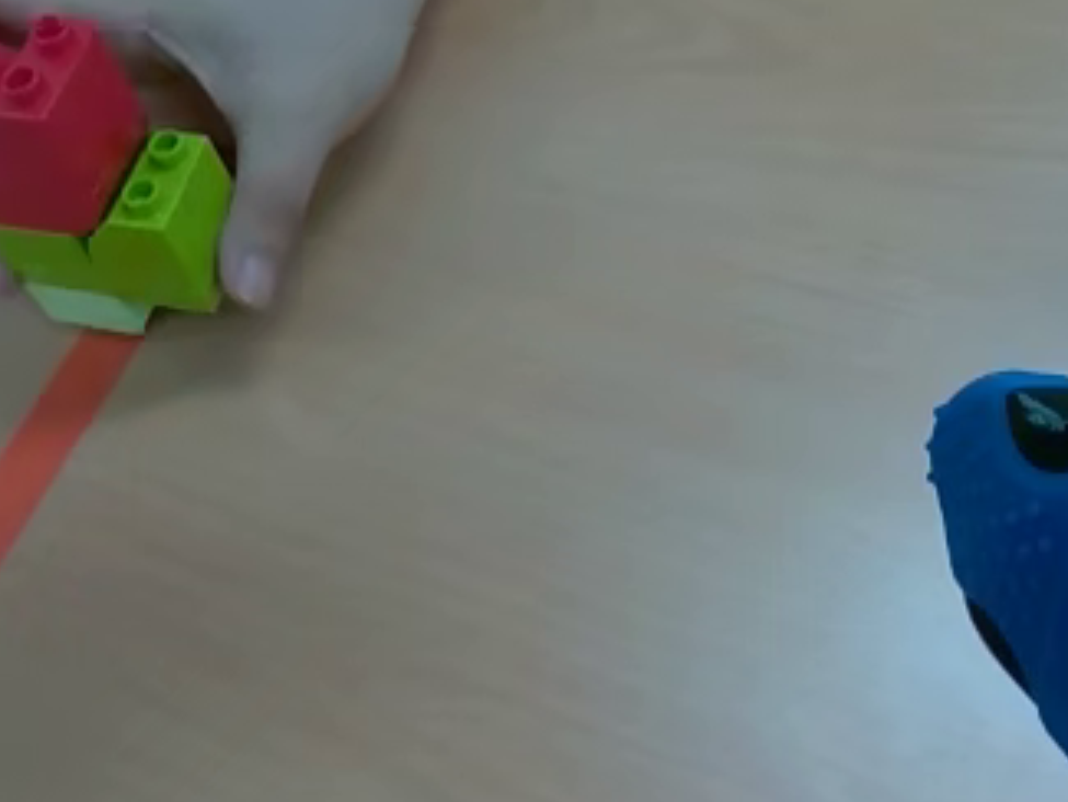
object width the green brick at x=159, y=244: 30mm.
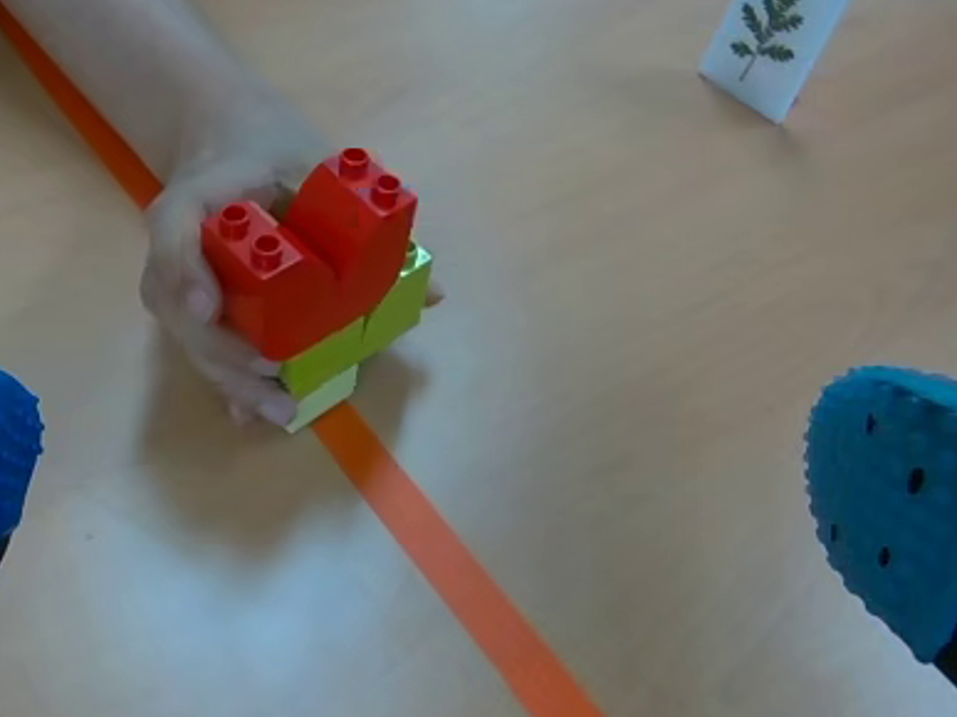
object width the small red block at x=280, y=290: 56mm.
